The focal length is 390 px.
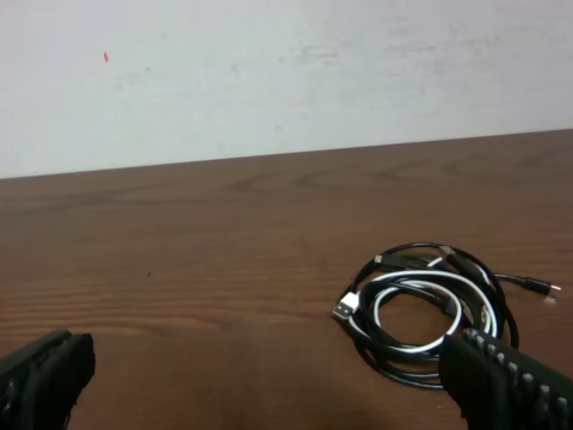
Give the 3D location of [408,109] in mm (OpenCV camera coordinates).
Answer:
(181, -157, 582)

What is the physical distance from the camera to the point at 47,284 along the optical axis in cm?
37.4

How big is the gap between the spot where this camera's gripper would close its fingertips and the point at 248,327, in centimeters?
22.9

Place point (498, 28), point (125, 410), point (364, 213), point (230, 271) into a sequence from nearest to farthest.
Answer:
point (125, 410), point (230, 271), point (364, 213), point (498, 28)

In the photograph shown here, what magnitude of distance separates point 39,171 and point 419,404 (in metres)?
0.63

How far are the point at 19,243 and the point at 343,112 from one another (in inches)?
18.08

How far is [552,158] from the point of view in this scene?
0.55 metres

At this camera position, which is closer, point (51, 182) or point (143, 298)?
point (143, 298)

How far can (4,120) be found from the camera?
56.1 centimetres

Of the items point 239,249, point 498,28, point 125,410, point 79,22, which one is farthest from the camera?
point 498,28

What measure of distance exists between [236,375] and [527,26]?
0.58 meters

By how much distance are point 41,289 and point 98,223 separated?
0.12 m

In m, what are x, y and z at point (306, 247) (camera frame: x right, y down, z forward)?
(0.020, 0.034, 0.402)

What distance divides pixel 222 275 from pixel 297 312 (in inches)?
3.43

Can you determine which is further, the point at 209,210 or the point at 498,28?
the point at 498,28

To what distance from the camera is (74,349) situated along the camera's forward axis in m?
0.08

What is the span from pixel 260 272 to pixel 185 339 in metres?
0.10

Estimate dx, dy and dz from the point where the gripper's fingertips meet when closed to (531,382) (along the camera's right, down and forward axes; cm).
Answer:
(4.8, -0.4, -2.6)

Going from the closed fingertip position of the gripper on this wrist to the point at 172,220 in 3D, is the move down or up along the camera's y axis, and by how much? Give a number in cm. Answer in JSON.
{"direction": "up", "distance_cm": 2.7}

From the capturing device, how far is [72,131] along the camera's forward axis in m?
0.57

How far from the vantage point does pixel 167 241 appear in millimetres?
425

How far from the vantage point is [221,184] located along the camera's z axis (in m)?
0.54

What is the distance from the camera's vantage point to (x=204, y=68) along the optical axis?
53.4 cm

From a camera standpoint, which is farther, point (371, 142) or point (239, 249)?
point (371, 142)

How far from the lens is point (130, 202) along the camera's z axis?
510 mm

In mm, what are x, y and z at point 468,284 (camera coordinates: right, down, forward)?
(141, 54, 306)

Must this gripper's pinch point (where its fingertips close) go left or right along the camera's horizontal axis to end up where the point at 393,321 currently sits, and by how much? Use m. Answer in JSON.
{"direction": "right", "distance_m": 0.090}
